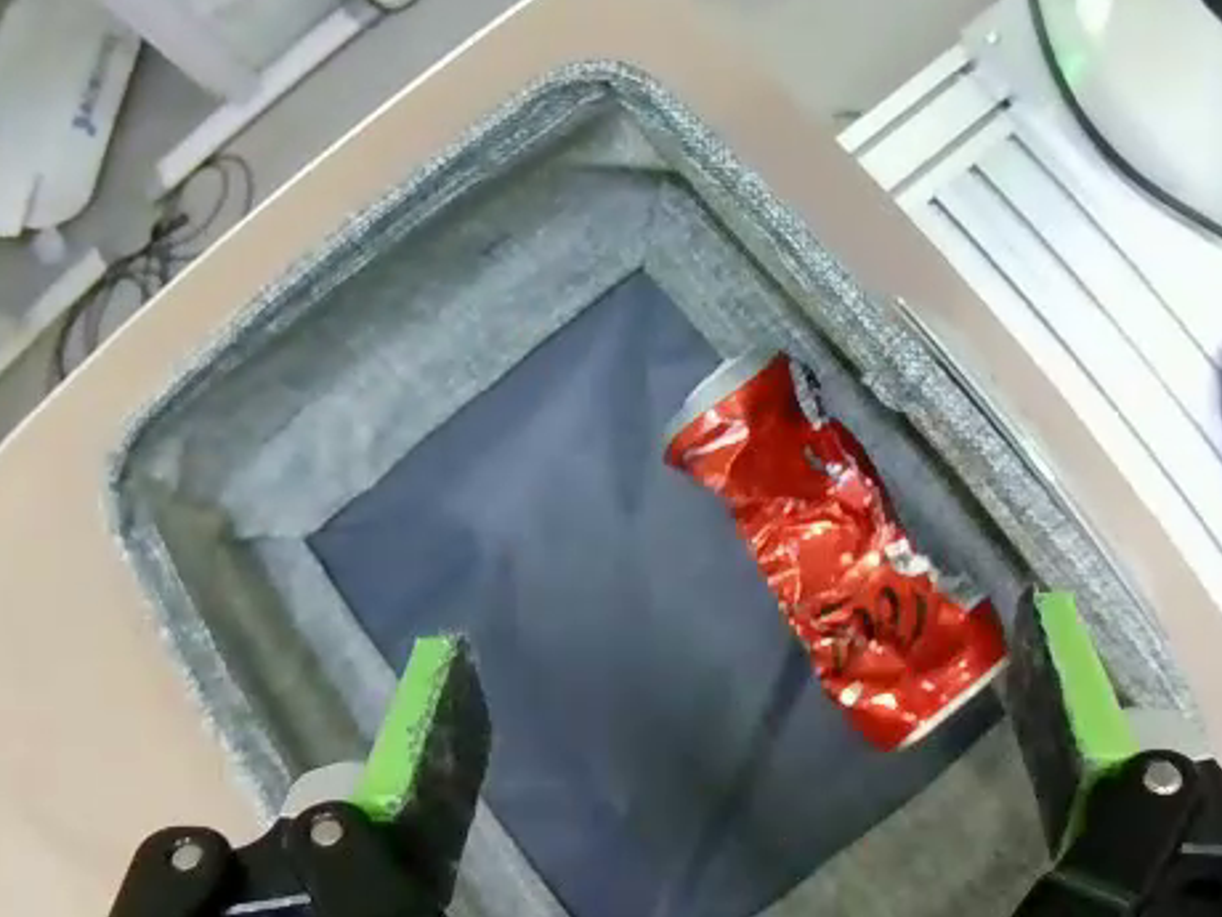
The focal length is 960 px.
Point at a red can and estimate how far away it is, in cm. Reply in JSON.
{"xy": [830, 559], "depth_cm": 26.9}
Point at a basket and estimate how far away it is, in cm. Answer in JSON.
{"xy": [381, 333], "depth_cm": 33.7}
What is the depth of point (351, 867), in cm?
9.0
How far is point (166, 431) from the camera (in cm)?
30.2
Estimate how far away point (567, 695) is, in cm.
31.6
